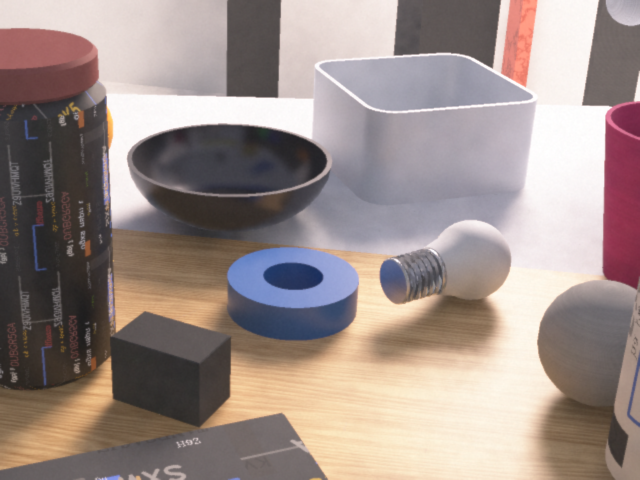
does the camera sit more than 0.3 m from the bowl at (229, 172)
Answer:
yes
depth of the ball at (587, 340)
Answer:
Around 0.466 m.
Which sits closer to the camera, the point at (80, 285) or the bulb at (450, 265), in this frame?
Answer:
It looks like the point at (80, 285) is nearer.
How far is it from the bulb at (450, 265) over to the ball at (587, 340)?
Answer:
Roughly 0.108 m.
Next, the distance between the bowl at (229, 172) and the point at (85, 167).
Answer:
Roughly 0.264 m.
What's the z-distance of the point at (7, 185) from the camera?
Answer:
Close to 0.437 m.
